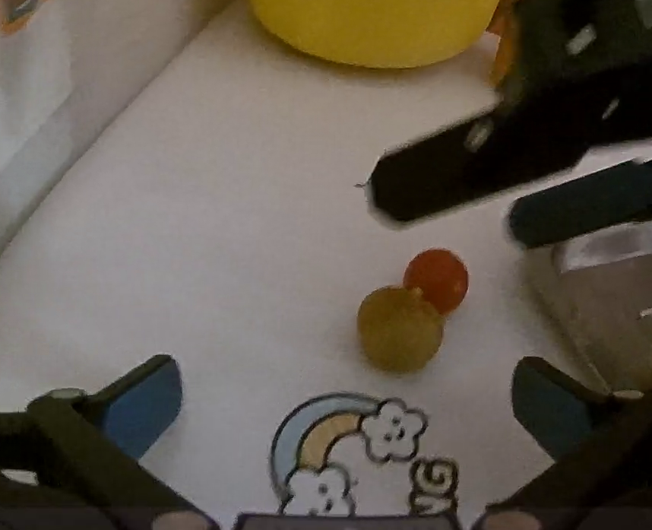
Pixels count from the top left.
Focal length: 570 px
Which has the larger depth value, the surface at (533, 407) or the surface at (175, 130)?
The surface at (175, 130).

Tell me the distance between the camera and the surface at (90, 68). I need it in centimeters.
About 21.8 centimeters.

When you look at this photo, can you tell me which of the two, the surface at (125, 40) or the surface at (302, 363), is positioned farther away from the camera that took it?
The surface at (125, 40).

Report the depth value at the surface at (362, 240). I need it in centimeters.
About 22.8 centimeters.

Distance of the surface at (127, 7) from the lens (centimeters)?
About 23.5 centimeters.

